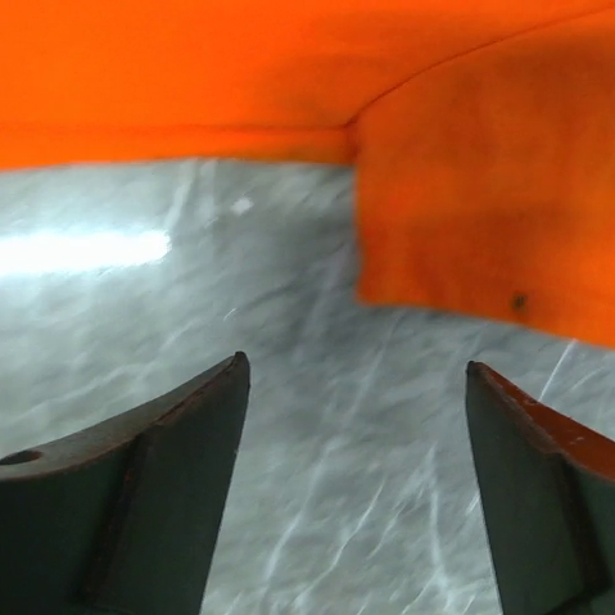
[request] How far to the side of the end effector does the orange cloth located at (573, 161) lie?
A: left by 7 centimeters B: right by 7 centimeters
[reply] B
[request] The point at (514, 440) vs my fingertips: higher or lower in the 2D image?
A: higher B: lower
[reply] B
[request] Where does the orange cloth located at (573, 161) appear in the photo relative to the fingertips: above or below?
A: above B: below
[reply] A
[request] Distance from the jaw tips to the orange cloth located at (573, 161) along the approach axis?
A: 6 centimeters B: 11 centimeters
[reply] A
